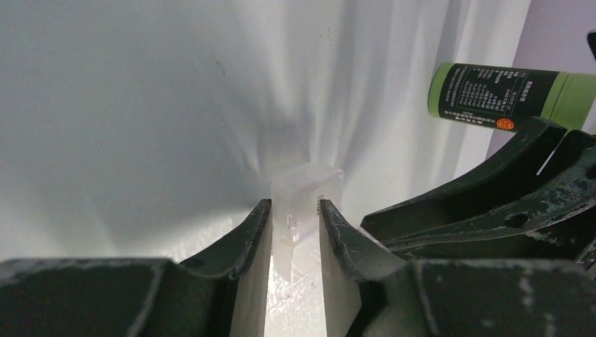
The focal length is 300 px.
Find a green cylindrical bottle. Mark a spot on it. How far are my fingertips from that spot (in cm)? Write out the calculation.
Where the fingertips would meet: pixel (296, 207), depth ≈ 14.9 cm
Green cylindrical bottle: pixel (481, 95), depth ≈ 23.6 cm
Ahead = object depth - fingertip depth = 23.6 - 14.9 = 8.7 cm
Right of the fingertips ≈ 14.4 cm
Down from the fingertips ≈ -7.7 cm
Straight-line distance = √(ahead² + right² + down²) = √(8.7² + 14.4² + (-7.7)²) = 18.5 cm
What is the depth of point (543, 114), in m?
0.212
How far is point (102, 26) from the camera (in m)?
0.084
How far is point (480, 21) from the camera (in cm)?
30.5
